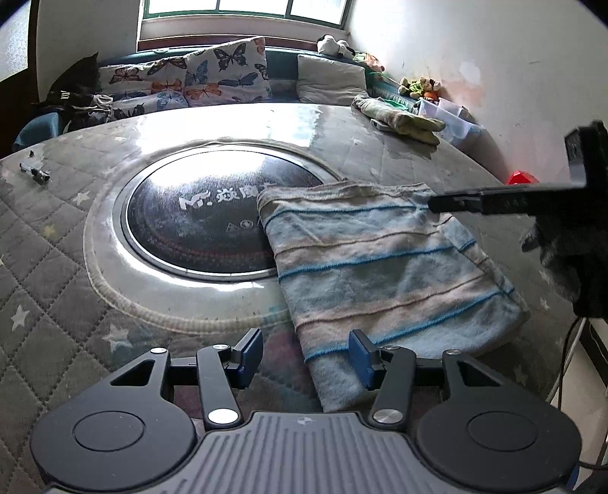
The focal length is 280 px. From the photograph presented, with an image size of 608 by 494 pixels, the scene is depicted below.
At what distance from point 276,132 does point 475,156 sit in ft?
5.95

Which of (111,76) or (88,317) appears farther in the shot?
(111,76)

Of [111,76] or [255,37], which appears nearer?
[111,76]

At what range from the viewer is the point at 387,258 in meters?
0.22

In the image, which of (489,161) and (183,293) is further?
(489,161)

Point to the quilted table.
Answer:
(57, 243)

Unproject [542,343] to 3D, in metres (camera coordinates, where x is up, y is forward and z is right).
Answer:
(-0.085, 0.219, 0.258)

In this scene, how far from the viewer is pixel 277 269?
209 millimetres

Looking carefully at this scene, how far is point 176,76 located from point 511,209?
6.174 ft

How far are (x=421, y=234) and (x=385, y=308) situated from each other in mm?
100

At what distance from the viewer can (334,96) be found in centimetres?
179.1

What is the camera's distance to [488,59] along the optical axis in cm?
122.4

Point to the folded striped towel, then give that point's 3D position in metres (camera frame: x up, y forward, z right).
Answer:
(384, 262), at (0.003, 0.220, 0.063)

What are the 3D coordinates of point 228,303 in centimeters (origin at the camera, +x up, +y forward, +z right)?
(-2.7, 19.8, -5.6)

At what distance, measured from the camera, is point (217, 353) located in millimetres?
97

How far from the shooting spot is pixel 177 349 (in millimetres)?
163

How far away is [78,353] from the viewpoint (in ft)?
0.46

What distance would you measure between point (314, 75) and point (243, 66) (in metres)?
0.55

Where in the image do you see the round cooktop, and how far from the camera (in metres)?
(198, 220), 0.255 metres

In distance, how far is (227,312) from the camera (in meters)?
0.19
